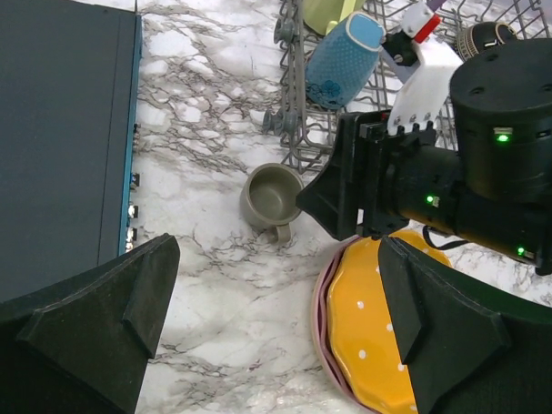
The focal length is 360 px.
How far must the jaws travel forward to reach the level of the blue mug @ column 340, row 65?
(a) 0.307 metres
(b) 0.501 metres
(a)
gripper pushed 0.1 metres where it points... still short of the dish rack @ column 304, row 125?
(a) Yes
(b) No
(a)
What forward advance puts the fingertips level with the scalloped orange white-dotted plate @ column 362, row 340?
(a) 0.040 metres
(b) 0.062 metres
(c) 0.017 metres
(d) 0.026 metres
(a)
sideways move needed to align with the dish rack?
0.017 metres to the right
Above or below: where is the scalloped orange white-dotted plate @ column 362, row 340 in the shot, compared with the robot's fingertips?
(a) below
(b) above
(a)
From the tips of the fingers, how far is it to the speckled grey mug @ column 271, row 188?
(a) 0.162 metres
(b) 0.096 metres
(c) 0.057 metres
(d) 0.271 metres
(d)
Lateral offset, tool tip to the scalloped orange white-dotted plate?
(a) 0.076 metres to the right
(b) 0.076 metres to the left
(a)
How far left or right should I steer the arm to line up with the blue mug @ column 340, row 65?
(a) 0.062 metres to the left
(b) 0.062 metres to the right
(b)
